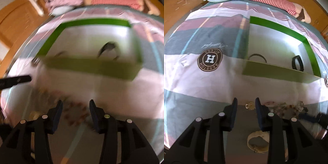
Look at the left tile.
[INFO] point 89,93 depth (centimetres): 18.4
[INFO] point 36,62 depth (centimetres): 29.5
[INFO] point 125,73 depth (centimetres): 14.8
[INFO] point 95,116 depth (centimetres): 8.2
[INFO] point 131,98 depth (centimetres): 15.2
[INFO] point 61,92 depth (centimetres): 20.5
